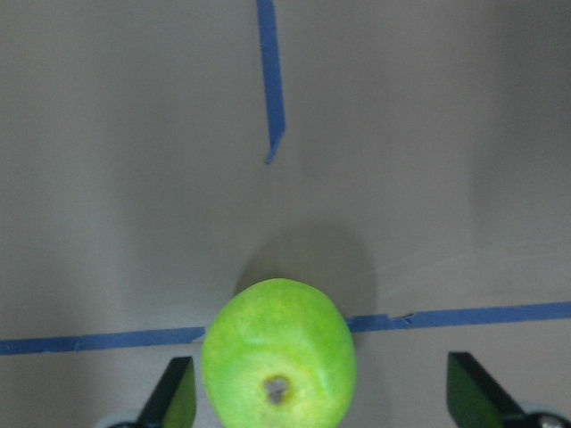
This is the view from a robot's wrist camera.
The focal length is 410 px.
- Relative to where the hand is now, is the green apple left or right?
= left
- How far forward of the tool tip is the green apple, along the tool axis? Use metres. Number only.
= 0.017
